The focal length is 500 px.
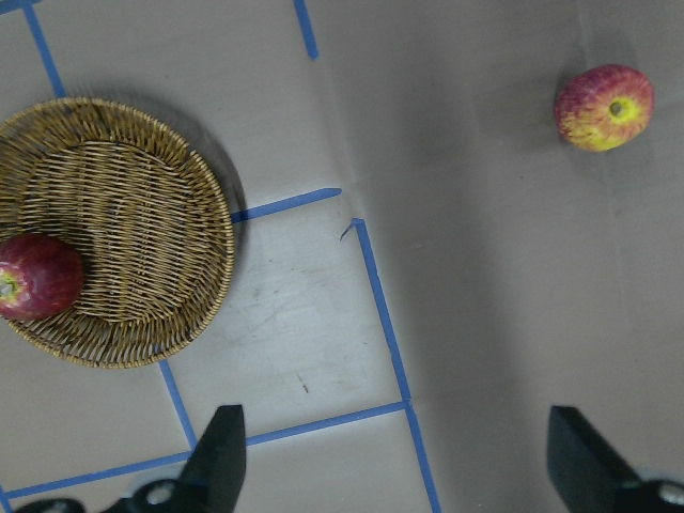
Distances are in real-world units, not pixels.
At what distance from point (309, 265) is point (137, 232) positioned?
0.170 meters

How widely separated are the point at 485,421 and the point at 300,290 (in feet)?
0.788

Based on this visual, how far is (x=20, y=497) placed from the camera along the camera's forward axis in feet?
1.798

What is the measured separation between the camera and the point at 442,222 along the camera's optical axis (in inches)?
18.92

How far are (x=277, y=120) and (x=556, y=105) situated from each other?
25.0 cm

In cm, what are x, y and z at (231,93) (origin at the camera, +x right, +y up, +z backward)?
(-10.5, 15.2, -45.8)

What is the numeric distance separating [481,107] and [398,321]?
0.722ft

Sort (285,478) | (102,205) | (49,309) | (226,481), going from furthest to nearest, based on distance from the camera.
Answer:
(285,478), (102,205), (49,309), (226,481)

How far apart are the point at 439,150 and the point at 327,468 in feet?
1.161

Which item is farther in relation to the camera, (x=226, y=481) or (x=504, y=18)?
(x=504, y=18)

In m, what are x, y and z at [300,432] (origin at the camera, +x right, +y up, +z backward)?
(-0.047, -0.185, -0.528)

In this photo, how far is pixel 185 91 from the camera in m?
0.458

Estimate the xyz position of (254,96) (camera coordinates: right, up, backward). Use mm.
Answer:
(-83, 149, -458)

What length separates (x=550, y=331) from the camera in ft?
1.646

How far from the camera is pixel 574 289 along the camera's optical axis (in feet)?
1.615

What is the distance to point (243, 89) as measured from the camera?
0.457m

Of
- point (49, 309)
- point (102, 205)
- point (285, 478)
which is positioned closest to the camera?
point (49, 309)

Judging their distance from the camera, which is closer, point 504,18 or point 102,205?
point 504,18

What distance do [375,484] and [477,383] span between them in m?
0.159

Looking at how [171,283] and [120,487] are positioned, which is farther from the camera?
[120,487]

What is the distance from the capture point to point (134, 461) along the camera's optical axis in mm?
538

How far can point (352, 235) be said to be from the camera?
1.587 ft

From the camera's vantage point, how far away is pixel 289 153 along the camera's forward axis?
18.44 inches
